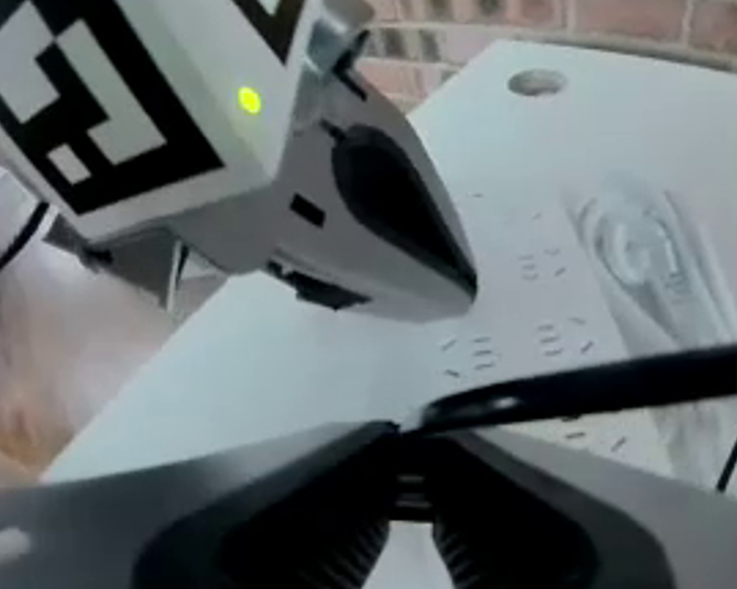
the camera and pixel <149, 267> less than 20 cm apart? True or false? true
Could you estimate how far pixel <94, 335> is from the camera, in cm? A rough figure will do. ~152 cm
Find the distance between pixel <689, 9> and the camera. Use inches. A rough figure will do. ~10 in
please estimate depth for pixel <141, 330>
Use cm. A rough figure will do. ~145 cm
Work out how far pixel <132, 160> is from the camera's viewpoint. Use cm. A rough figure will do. ~7 cm
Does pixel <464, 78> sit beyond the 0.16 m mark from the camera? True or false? true
